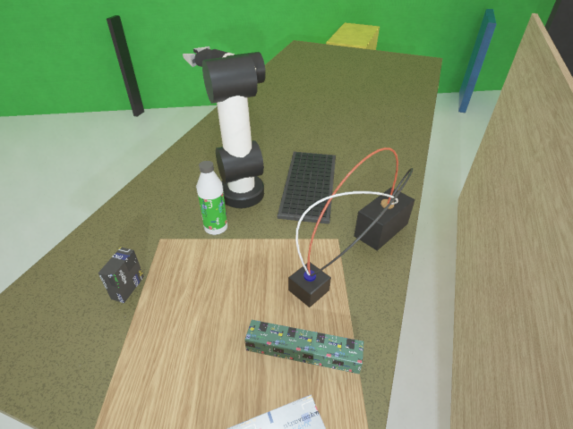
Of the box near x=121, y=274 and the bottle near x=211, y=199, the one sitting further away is the bottle.
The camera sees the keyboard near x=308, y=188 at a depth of 1.008m.
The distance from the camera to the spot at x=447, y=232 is 2.072m.
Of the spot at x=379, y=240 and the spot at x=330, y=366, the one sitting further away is the spot at x=379, y=240.
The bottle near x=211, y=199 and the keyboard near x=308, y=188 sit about 0.293m from each other.
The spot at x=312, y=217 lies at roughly 0.918m from the camera.
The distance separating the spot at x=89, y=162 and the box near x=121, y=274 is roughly 2.182m.
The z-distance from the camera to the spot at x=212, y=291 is 0.765m.
